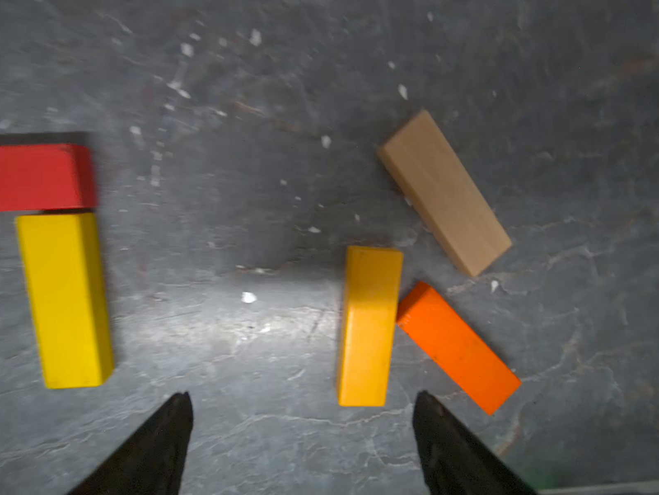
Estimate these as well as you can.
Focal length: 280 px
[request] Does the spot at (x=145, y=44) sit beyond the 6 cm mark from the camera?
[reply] Yes.
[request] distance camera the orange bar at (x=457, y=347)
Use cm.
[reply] 17.8
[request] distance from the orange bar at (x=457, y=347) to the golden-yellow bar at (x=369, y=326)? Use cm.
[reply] 5.9
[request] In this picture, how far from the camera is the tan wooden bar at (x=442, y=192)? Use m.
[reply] 0.160
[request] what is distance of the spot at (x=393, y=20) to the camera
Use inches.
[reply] 6.1
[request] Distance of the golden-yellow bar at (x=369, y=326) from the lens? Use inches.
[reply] 6.5
